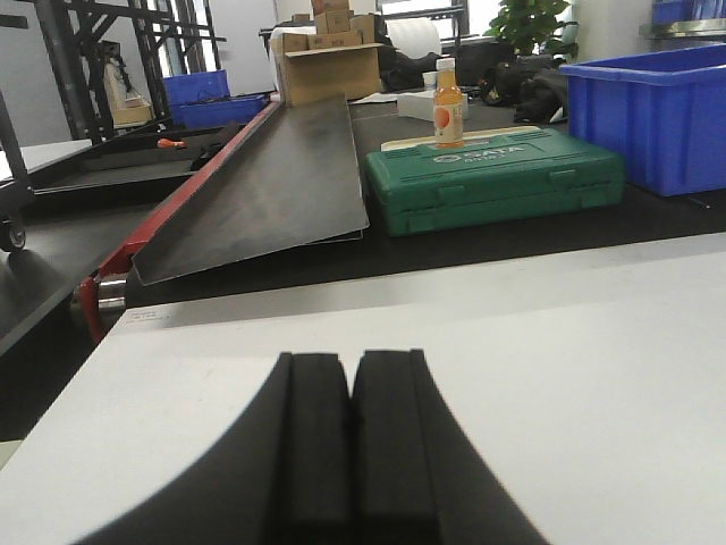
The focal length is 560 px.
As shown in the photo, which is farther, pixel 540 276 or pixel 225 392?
pixel 540 276

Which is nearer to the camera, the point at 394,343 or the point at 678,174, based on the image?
the point at 394,343

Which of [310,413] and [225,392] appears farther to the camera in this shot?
[225,392]

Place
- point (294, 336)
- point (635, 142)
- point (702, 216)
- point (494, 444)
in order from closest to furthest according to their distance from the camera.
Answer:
1. point (494, 444)
2. point (294, 336)
3. point (702, 216)
4. point (635, 142)

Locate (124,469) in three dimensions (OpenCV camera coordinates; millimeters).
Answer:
(-186, 181, 462)

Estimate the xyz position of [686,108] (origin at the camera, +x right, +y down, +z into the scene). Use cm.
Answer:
(44.7, -18.6, 75.8)

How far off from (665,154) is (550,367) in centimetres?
43.3

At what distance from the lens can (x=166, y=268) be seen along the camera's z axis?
0.74m

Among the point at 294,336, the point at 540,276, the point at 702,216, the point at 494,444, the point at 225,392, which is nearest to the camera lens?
the point at 494,444

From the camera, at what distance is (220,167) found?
1.24m

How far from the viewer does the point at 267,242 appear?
73.9 cm

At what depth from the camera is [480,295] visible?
67.7cm

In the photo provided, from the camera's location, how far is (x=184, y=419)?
51.7 cm

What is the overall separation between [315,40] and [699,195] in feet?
7.11

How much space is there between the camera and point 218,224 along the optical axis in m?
0.90

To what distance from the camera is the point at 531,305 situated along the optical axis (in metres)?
0.64

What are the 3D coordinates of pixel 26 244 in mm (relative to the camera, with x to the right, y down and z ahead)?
(-794, -7, 1380)

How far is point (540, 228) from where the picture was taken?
2.597ft

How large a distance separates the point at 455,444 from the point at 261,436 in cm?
3.1

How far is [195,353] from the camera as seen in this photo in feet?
2.07

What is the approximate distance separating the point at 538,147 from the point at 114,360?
67.0cm

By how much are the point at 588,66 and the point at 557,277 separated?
1.611 ft

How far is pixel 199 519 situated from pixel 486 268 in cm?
71.2
